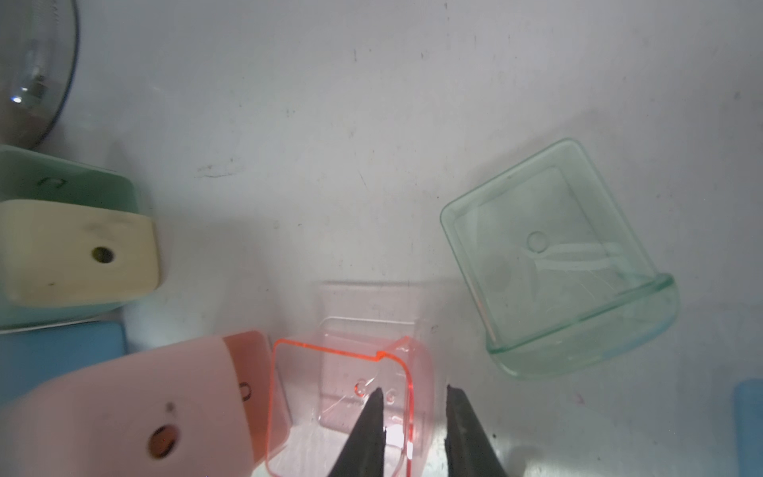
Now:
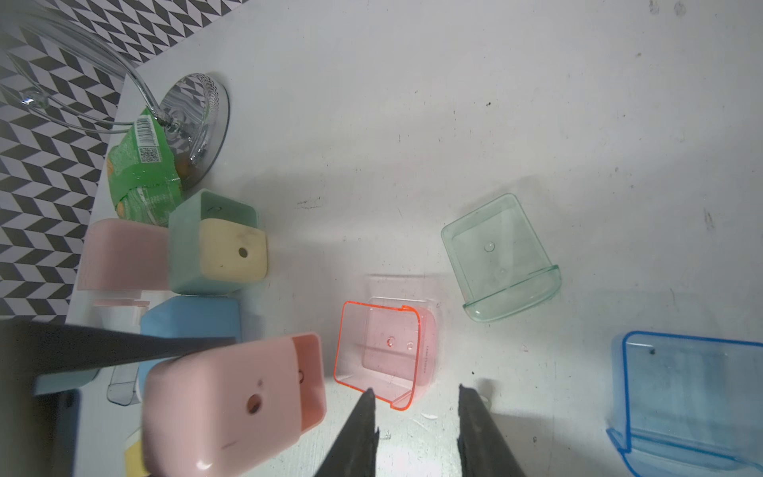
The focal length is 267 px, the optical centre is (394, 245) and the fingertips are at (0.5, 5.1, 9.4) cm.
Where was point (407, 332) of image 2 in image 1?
[386, 376]
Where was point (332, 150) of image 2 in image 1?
[246, 80]
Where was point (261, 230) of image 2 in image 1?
[143, 215]
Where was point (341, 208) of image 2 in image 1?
[269, 175]
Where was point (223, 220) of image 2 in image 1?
[51, 203]
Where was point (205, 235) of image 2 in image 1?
[8, 232]
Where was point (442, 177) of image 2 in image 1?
[432, 120]
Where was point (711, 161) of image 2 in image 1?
out of view
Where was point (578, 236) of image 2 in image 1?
[670, 213]
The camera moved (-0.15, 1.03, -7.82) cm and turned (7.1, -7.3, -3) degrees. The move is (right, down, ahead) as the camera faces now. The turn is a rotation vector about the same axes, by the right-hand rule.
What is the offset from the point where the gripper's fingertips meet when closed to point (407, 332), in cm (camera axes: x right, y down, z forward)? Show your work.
Match in image 1: (386, 376)
Lens distortion: small
With the camera's turn undone = (386, 376) rotated by (-7.1, 7.3, 3) degrees = (412, 421)
Shift in y = 421 - 332 = 89 px
Pixels from centre = 421 - 245 = 176 px
Depth = (focal length * move down - pixels from centre * move ahead) / shift = (267 * 1.03 - 176 * (-7.82)) / 89 = (275.01 - (-1376.32)) / 89 = 1651.33 / 89 = 18.6 cm
Right of the camera ~ 0.9 cm
Down from the camera ~ 5.7 cm
From the fingertips = (right, down, depth) - fingertips = (0.9, 5.7, 18.6) - (0.5, 5.1, 9.4) = (0.4, 0.6, 9.2) cm
Between the fingers? no
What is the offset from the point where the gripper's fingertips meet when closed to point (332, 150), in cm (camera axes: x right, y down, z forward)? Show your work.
Match in image 1: (246, 80)
Lens distortion: small
With the camera's turn undone = (246, 80) rotated by (-7.1, 7.3, 3) degrees = (302, 124)
Shift in x = 302 - 332 = -30 px
Pixels from centre = 302 - 394 = -92 px
Depth = (focal length * move right - pixels from centre * move ahead) / shift = (267 * (-0.15) - (-92) * (-7.82)) / (-30) = (-40.05 - 719.44) / (-30) = -759.49 / (-30) = 25.3 cm
Right of the camera ~ -5.9 cm
Down from the camera ~ -8.4 cm
From the fingertips = (right, down, depth) - fingertips = (-5.9, -8.4, 25.3) - (0.5, 5.1, 9.4) = (-6.4, -13.5, 15.9) cm
Between the fingers? no
